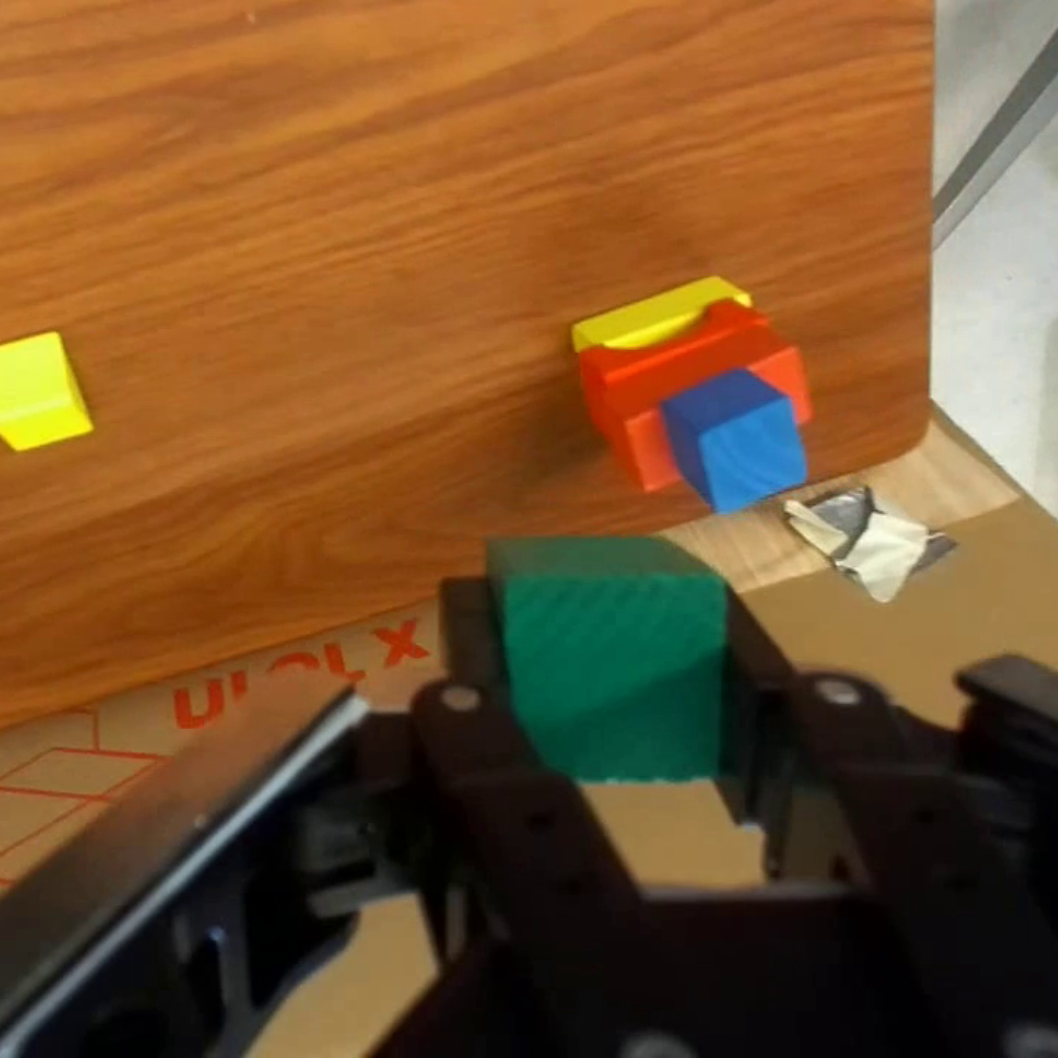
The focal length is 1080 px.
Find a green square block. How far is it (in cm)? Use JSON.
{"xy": [612, 663], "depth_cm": 15.5}
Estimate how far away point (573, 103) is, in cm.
38.8
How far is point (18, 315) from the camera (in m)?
0.387
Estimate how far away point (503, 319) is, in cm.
42.3
